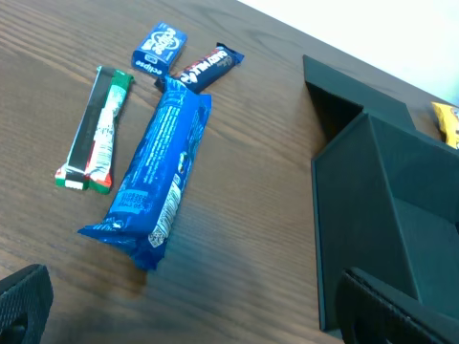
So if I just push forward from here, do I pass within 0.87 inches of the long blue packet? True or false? False
